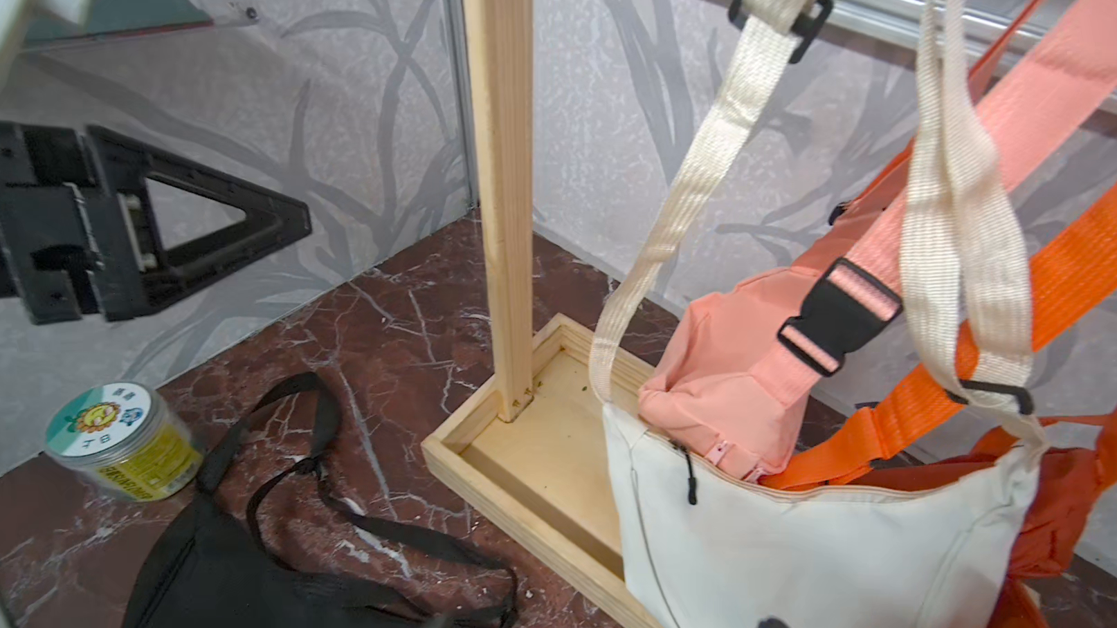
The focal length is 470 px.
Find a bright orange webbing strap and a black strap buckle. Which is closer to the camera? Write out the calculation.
Bright orange webbing strap: at (1068, 283), depth ≈ 21.2 cm
Black strap buckle: at (833, 321), depth ≈ 27.1 cm
Depths: 21.2 < 27.1
Closer: bright orange webbing strap
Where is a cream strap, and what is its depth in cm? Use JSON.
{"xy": [755, 64], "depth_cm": 21.9}
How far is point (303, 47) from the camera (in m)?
0.553
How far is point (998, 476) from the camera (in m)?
0.291
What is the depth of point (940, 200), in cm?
21.0
